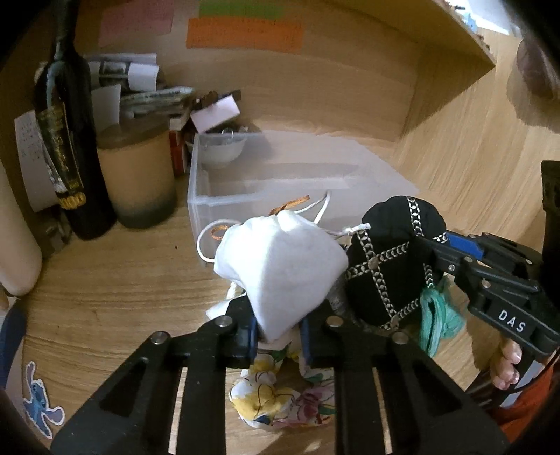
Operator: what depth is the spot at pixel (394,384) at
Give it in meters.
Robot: About 0.048 m.
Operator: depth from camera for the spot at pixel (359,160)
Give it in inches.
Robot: About 12.3 in.
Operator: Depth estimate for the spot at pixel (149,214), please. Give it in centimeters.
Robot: About 20.3 cm.
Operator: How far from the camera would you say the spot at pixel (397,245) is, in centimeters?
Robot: About 13.4 cm.
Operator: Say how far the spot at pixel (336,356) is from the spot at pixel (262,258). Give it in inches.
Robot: About 1.8 in.
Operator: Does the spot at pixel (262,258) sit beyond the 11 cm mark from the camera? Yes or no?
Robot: No.
